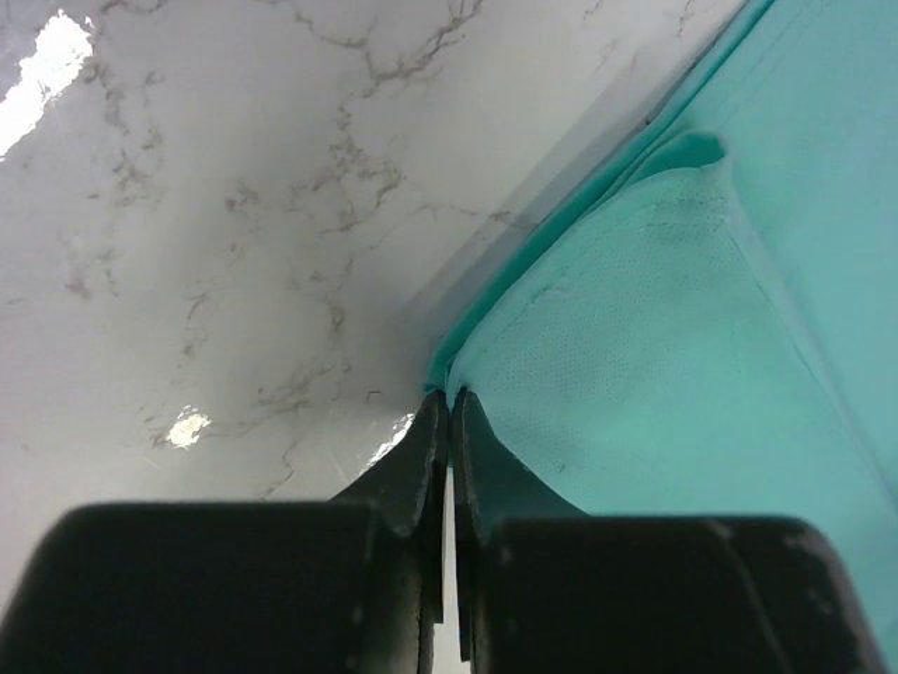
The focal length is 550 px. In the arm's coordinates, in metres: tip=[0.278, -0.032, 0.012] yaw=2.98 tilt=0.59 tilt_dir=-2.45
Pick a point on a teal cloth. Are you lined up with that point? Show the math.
Teal cloth: pixel (681, 351)
Where the gripper would land: (447, 403)
Gap right in the image: about 0.080 m
Gap up in the image: about 0.001 m
Image right, in the arm's axes = (cos(yaw), sin(yaw)) = (cos(2.98), sin(2.98)) = (-0.987, 0.161)
Image up, in the arm's axes = (-sin(yaw), cos(yaw)) = (-0.161, -0.987)
Move = gap right * image right + gap up * image up = 0.080 * (-0.987, 0.161) + 0.001 * (-0.161, -0.987) = (-0.079, 0.012) m
New position = tip + move = (0.278, -0.032) + (-0.079, 0.012) = (0.199, -0.020) m
Length of the move = sqrt((-0.079)^2 + 0.012^2) = 0.080 m
Lined up (within 0.02 m)? 0.080 >= 0.02, so no
